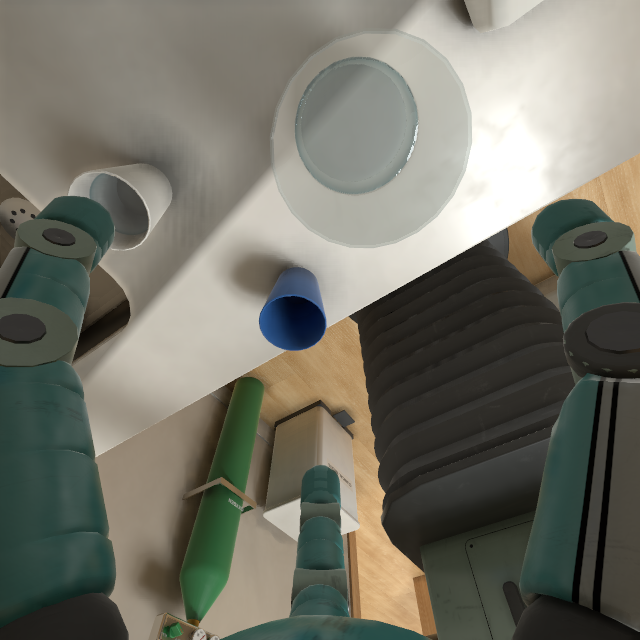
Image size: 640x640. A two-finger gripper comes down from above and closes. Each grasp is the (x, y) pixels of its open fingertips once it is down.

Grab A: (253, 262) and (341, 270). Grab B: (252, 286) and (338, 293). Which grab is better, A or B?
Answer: B

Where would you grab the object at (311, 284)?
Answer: [[252, 301], [336, 312]]

